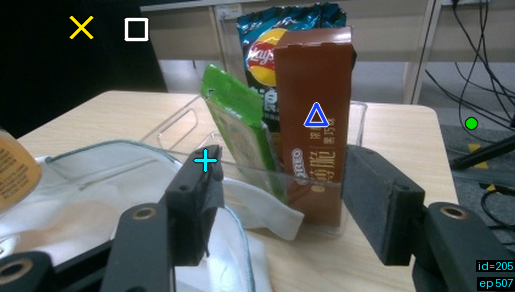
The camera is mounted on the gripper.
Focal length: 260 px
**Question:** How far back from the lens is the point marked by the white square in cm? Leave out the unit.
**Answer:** 137

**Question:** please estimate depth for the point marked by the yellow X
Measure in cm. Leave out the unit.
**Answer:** 137

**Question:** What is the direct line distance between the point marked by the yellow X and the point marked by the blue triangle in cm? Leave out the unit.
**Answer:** 162

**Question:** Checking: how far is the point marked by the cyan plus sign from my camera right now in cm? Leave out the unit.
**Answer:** 9

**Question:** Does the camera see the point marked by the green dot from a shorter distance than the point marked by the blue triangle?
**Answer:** No.

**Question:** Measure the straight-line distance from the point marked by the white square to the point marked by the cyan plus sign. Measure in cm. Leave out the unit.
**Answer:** 155

